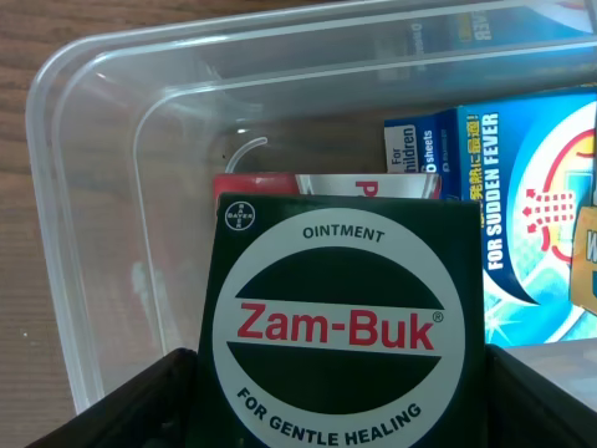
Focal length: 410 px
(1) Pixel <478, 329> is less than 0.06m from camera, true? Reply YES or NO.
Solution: NO
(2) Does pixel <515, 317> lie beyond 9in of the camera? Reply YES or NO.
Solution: NO
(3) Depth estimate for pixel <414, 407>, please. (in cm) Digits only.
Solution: 7.8
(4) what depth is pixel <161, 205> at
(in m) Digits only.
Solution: 0.194
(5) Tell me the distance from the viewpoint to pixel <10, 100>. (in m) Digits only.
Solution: 0.193
